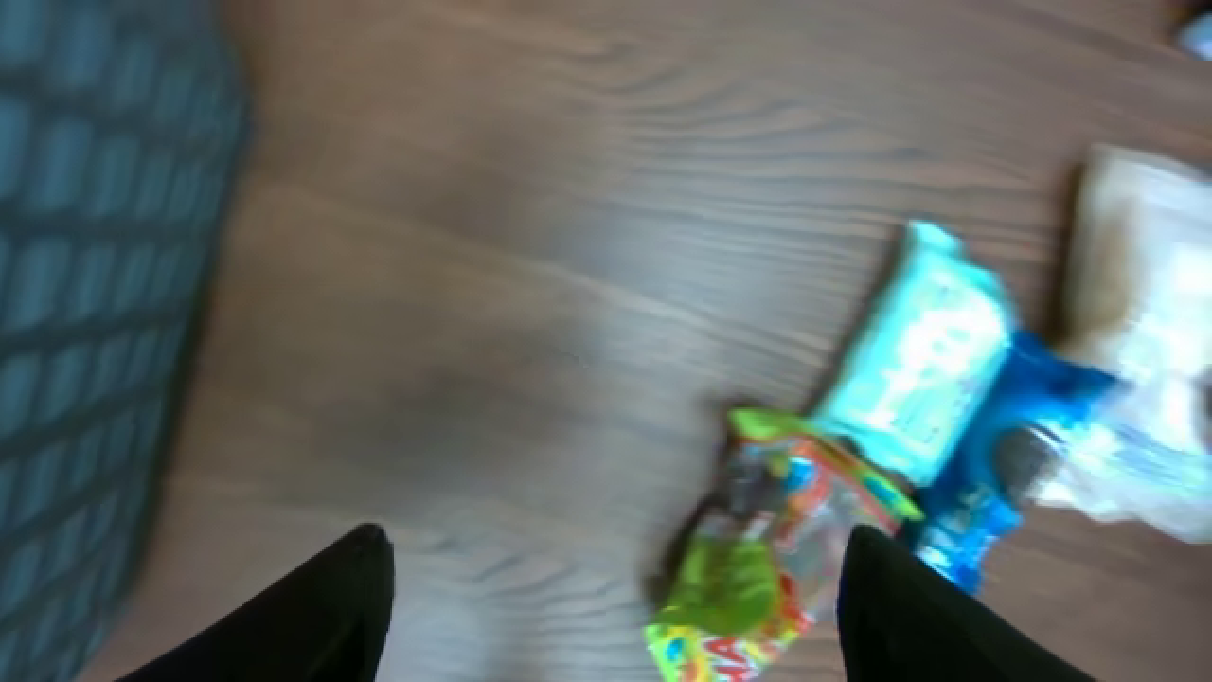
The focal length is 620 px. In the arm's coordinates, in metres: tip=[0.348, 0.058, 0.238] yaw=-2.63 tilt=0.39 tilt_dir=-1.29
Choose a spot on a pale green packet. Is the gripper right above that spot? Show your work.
Pale green packet: pixel (928, 353)
Going straight down, the gripper lands at: (565, 368)
Offset right in the image ≈ 0.190 m
Offset up in the image ≈ 0.011 m
Image right, in the arm's axes = (cos(yaw), sin(yaw)) = (cos(-2.63), sin(-2.63)) = (-0.872, -0.490)
Image up, in the arm's axes = (-sin(yaw), cos(yaw)) = (0.490, -0.872)
Move = offset right × image right + offset up × image up = 0.190 × (-0.872, -0.490) + 0.011 × (0.490, -0.872) = (-0.160, -0.103) m
Goal = tip + move = (0.348, 0.058) + (-0.160, -0.103) = (0.188, -0.045) m
Length of the move = √((-0.160)² + (-0.103)²) = 0.190 m
Lined up (within 0.02 m)? 0.190 ≥ 0.02, so no
